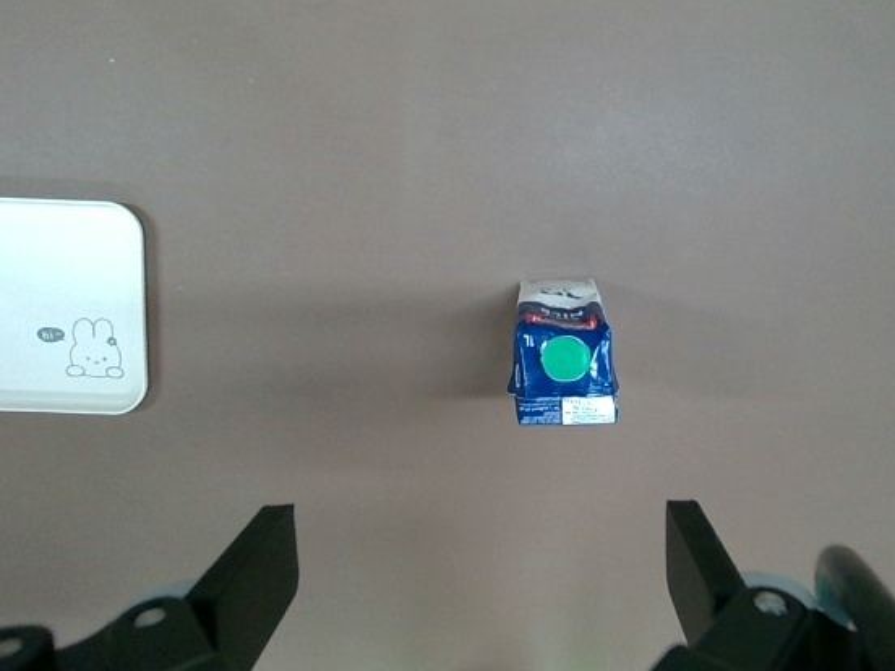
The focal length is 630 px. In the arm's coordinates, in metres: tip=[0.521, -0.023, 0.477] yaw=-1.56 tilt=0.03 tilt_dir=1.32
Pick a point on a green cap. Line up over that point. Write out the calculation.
Green cap: pixel (563, 355)
Going straight down, the gripper lands at: (515, 315)
Error right in the picture ≈ 0.035 m
Error up in the picture ≈ -0.020 m
Picture right, in the arm's axes = (cos(yaw), sin(yaw)) = (cos(-1.56), sin(-1.56)) = (0.011, -1.000)
Picture up, in the arm's axes = (-sin(yaw), cos(yaw)) = (1.000, 0.011)
Move = error right × picture right + error up × picture up = 0.035 × (0.011, -1.000) + (-0.020) × (1.000, 0.011) = (-0.020, -0.035) m
Goal = tip + move = (0.521, -0.023) + (-0.020, -0.035) = (0.501, -0.058) m
Length of the move = √((-0.020)² + (-0.035)²) = 0.040 m
Lined up already (within 0.02 m)? 0.040 ≥ 0.02, so no
